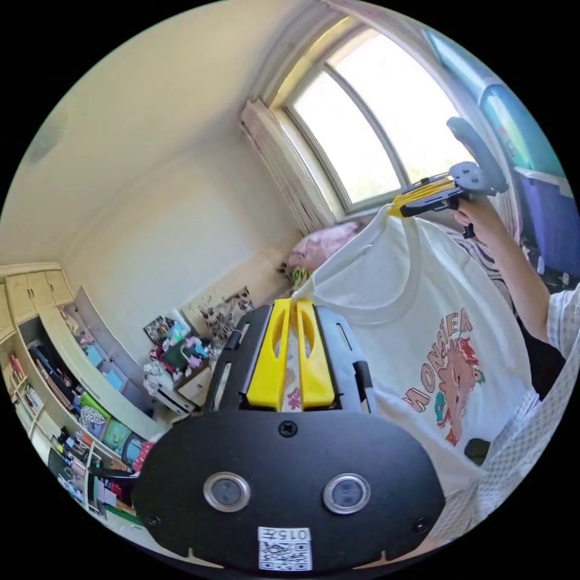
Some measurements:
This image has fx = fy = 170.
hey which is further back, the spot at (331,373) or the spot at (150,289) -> spot at (150,289)
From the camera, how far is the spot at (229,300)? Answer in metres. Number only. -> 1.84
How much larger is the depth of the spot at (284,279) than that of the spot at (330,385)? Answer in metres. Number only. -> 2.04
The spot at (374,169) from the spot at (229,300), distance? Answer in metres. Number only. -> 1.96
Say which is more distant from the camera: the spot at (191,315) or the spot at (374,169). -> spot at (191,315)
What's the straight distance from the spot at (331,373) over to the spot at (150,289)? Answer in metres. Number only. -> 2.27
